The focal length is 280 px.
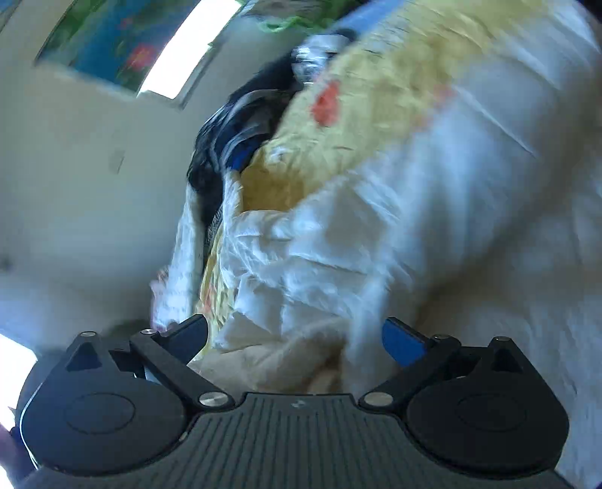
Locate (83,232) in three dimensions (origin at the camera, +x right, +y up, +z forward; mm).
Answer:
(-1643, 157, 1710)

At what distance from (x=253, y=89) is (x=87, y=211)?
5.580 ft

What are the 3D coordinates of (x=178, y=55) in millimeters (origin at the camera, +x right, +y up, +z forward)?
(-878, 1471, 1575)

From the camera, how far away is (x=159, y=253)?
2039mm

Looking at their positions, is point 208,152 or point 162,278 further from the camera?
point 162,278

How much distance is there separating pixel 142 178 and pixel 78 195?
54.8 cm

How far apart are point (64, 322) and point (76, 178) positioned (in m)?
1.268

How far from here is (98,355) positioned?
0.209ft

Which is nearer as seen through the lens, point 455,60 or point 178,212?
point 455,60

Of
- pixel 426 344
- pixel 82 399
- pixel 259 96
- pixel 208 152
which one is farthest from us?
pixel 208 152

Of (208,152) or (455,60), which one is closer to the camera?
(455,60)

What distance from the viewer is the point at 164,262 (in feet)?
6.847

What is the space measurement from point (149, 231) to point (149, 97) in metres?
1.016

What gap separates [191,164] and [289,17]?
4.380 ft

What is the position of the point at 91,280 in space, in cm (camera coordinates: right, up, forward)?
(-167.3, -22.9, 183.7)

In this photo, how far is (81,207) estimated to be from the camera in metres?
1.644

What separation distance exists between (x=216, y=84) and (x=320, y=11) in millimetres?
923

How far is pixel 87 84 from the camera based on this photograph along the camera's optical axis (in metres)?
1.336

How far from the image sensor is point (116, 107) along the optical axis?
1.522m

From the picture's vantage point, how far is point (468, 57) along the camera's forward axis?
23.6 centimetres

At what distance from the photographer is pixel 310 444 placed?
0.142 feet

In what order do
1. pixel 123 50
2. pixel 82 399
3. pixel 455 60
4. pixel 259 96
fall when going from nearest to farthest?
pixel 82 399 → pixel 455 60 → pixel 259 96 → pixel 123 50

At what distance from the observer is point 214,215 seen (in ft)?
3.272
